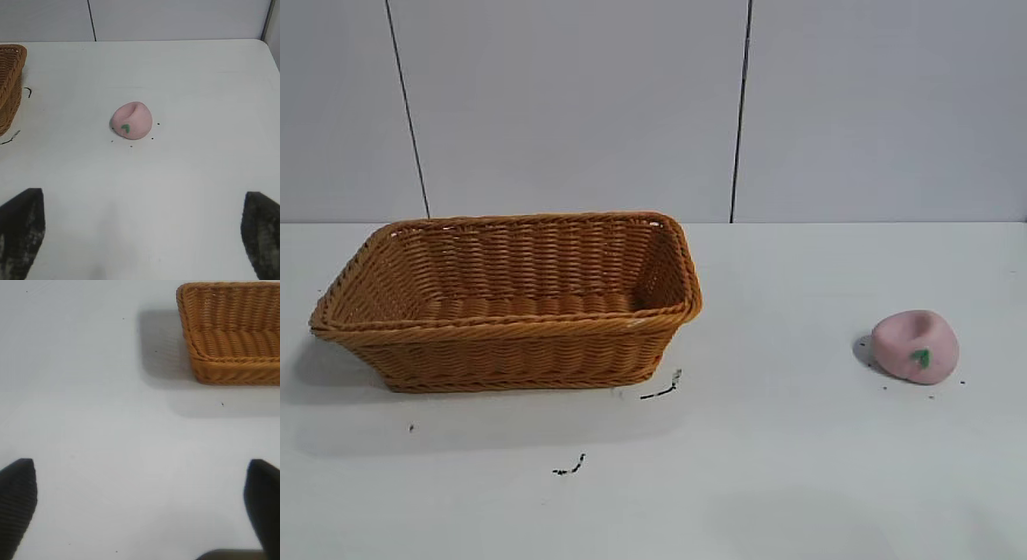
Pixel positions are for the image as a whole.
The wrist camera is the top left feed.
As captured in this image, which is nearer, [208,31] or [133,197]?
[133,197]

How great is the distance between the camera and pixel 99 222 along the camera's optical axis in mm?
398

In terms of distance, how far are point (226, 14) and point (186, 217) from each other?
47.5 centimetres

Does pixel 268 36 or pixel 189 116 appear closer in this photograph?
pixel 189 116

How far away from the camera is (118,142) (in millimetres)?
490

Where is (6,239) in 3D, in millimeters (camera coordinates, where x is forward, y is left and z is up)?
(91, 40, -30)

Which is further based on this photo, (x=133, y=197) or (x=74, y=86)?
(x=74, y=86)

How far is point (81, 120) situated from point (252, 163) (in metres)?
0.29

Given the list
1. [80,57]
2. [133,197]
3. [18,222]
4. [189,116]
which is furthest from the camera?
[80,57]

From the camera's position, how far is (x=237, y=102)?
545 mm

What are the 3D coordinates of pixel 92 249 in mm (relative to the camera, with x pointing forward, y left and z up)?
(375, 59, -135)

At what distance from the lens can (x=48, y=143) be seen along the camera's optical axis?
1.618 ft

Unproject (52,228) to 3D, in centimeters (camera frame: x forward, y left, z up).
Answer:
(39.6, 11.4, -11.5)

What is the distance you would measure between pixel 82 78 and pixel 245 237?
54.2cm

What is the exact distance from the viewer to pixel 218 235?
38.2 centimetres

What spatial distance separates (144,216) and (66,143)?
0.597 feet

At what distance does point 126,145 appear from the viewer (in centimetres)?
48.5

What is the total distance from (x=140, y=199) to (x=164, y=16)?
0.44m

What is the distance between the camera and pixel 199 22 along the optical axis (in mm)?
669

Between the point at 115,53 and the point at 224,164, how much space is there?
0.37 meters

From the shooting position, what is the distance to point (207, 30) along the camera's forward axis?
68.4cm

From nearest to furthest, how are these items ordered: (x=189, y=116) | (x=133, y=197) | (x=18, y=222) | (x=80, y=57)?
(x=18, y=222) → (x=133, y=197) → (x=189, y=116) → (x=80, y=57)

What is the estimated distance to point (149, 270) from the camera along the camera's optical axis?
357 mm
